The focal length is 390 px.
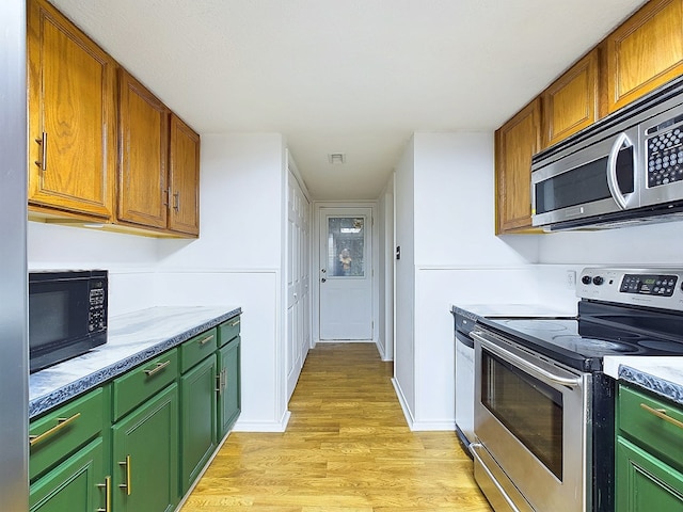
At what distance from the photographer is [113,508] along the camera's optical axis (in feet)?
4.20

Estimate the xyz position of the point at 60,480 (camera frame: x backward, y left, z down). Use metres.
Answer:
(-1.03, 0.74, 0.59)

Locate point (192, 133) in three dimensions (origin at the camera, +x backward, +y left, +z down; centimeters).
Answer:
(-271, 103, -84)

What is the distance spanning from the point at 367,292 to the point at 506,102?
149 inches

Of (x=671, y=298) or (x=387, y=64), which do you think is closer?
(x=671, y=298)

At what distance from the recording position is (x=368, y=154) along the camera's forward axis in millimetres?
3334

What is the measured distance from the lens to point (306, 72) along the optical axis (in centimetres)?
190

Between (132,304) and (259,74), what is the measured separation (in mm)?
1643

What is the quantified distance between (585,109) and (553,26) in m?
0.44

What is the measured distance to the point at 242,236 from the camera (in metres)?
2.82

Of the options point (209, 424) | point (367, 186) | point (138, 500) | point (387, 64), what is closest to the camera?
point (138, 500)

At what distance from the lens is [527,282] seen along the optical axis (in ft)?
9.12

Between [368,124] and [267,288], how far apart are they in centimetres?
133

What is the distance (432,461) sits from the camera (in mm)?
2322

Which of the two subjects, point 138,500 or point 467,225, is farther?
point 467,225

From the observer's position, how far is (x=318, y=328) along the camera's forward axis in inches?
225

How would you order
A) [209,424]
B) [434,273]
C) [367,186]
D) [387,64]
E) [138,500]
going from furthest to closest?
[367,186], [434,273], [209,424], [387,64], [138,500]

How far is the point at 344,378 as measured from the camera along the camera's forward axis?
3.95 m

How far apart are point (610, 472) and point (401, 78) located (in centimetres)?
180

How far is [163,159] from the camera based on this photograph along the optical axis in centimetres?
231

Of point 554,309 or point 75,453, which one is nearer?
point 75,453

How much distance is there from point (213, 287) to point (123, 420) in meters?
1.54

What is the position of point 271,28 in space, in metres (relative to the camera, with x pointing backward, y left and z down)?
(-1.55, 0.28, -0.90)
